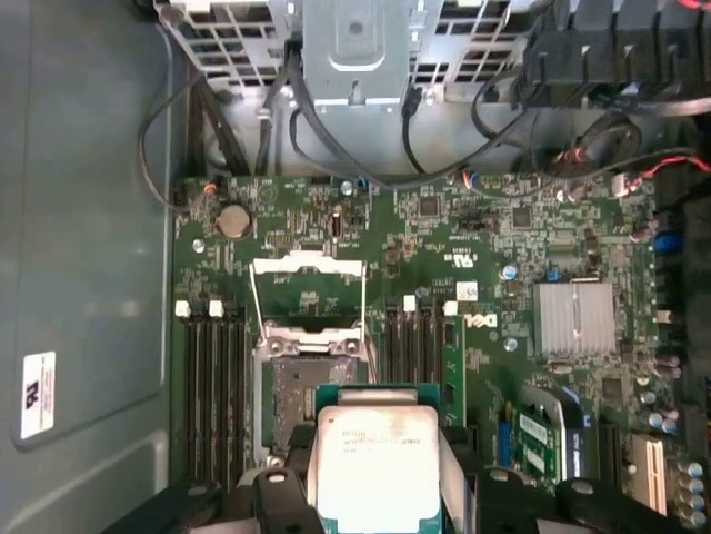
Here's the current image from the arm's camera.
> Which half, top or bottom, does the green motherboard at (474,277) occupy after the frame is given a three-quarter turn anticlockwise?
Bottom.
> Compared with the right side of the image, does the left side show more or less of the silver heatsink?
Less.
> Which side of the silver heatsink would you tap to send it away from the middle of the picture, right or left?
Left.
